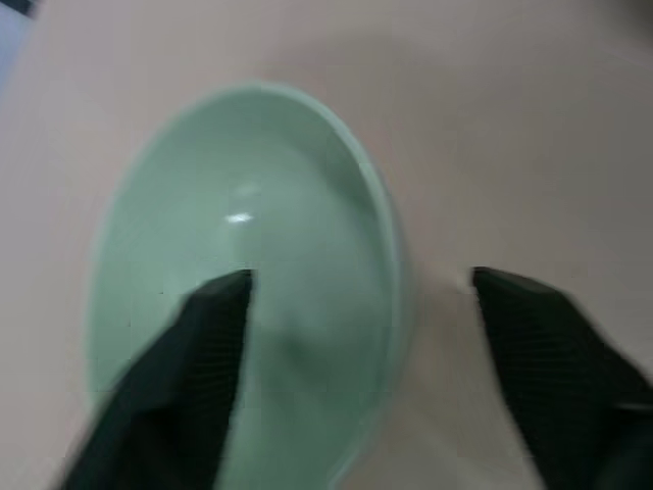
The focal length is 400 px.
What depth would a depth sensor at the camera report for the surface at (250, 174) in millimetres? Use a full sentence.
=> The distance from the camera to the surface at (250, 174) is 158mm.
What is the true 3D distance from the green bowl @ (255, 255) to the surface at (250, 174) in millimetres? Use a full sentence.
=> Between the green bowl @ (255, 255) and the surface at (250, 174), the distance is 33mm.
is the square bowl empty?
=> The bowl looks empty, but it's rounded, not square.
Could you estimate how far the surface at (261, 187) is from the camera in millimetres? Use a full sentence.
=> The picture puts the surface at (261, 187) at a depth of 159mm.
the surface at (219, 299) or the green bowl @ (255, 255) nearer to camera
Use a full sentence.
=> Measured from the camera, the closer of the surface at (219, 299) and the green bowl @ (255, 255) is the surface at (219, 299).
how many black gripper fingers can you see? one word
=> Two
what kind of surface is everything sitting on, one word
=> Tabletop
